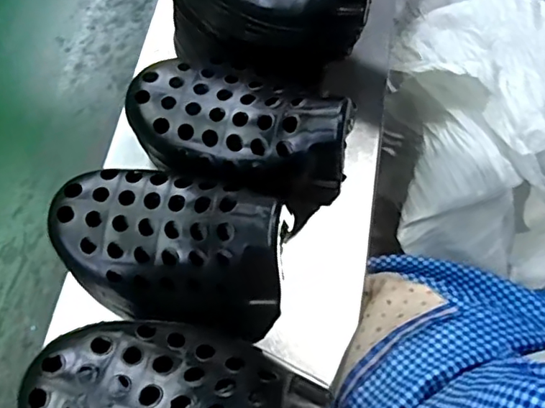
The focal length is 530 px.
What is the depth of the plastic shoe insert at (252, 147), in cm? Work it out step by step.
Edges: (125, 113), (344, 173)
Real size ~ 14.5 cm
Size in the image = sqrt((344 - 125)**2 + (173 - 113)**2) = 227 px
Depth = focal length * real size / size in the image = 530 * 14.5 / 227 = 33.9 cm
